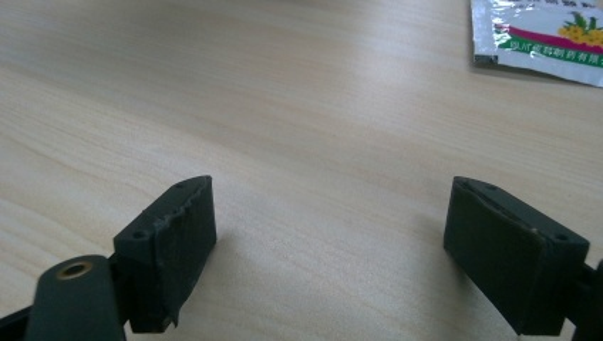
- Taking 33 centimeters as the threshold, is the loose packet @ column 541, row 36 beyond it from the camera? Yes or no?
- no
- Between the spot at column 307, row 100 and the spot at column 488, row 294, what's closest to the camera?
- the spot at column 488, row 294
- How much distance lies between the spot at column 488, row 294 and the loose packet @ column 541, row 36, point to point?
- 14.7 centimeters
